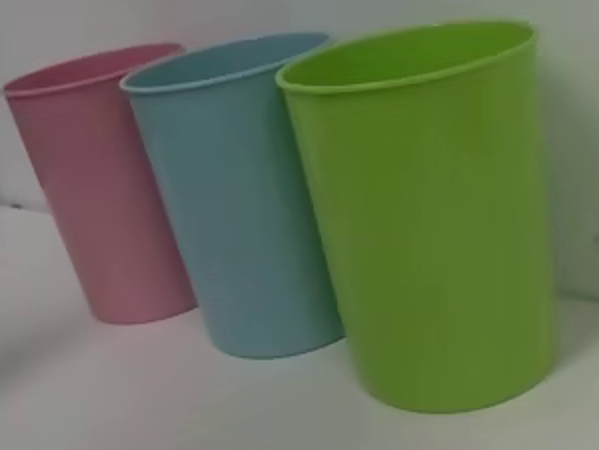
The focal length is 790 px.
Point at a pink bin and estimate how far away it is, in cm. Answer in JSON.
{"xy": [88, 153], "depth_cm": 65.0}
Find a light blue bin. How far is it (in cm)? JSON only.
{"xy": [220, 149], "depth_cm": 54.0}
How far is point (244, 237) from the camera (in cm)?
57.4
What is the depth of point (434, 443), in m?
0.493
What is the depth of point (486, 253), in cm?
47.0
